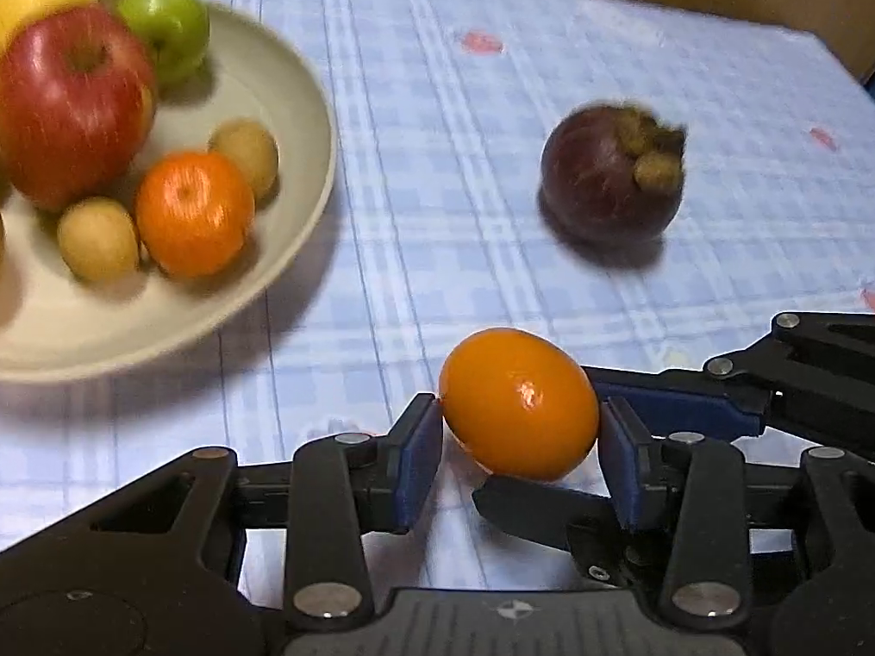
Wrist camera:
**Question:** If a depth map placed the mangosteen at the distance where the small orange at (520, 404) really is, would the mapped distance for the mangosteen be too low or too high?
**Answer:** too low

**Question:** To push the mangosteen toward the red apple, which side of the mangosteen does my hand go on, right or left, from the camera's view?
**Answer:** right

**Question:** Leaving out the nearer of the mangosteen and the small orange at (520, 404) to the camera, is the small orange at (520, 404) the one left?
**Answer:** no

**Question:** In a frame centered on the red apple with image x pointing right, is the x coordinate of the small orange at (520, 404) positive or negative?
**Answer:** positive

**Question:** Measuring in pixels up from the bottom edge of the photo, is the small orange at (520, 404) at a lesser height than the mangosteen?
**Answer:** yes

